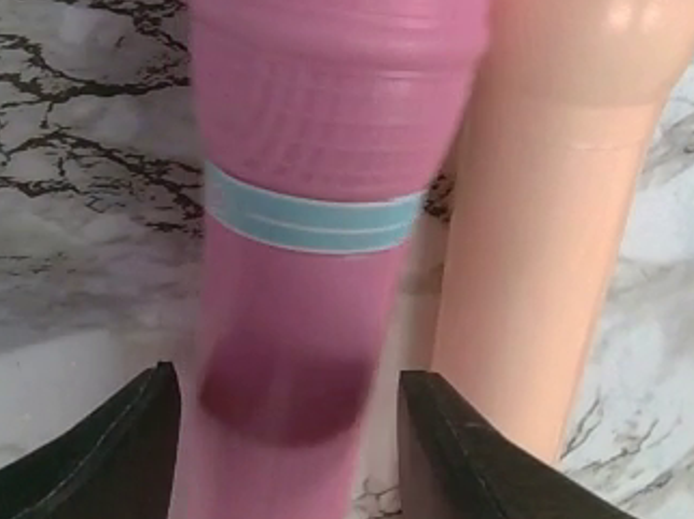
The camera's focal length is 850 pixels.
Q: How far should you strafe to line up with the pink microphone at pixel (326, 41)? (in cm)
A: 0.6 cm to the right
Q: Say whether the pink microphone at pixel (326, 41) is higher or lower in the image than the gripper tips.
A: higher
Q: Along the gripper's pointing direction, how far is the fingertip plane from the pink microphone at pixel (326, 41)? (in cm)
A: 1.6 cm
